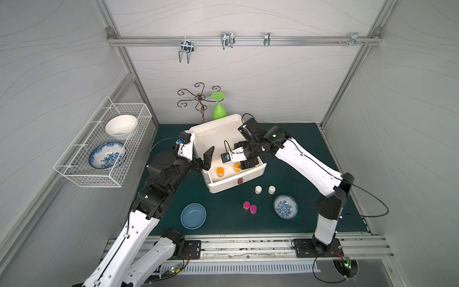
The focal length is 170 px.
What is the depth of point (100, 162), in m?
0.64
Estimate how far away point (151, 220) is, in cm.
43.8
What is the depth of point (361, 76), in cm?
92.0
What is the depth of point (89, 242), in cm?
67.1
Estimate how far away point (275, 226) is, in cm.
82.8
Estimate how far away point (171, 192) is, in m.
0.48
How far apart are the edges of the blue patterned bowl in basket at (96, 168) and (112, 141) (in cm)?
10.6
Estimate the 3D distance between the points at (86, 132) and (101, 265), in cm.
48.3
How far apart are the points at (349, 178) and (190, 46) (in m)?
0.81
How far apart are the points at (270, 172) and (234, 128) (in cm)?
28.3
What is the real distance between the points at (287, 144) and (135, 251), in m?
0.48
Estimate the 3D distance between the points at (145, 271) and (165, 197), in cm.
23.9
